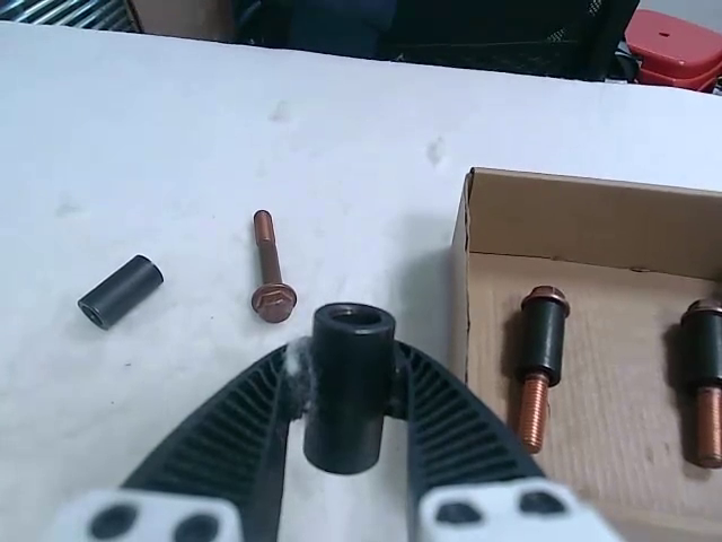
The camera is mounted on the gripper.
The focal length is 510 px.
depth from camera for pixel (704, 105)
roughly 0.393 m

How far away does the short black cylindrical metal sleeve at pixel (344, 424) sit from the point where this was shot?
roughly 0.122 m

need distance pixel (609, 72) to the short black cylindrical metal sleeve at pixel (344, 424)
roughly 0.673 m

Which would the camera see as farther away: pixel (609, 72) or pixel (25, 224)?
pixel (609, 72)

Figure out whether pixel (18, 58) or pixel (263, 277) is nearer the camera.
pixel (263, 277)

Camera distance of pixel (646, 322)?
roughly 0.234 m

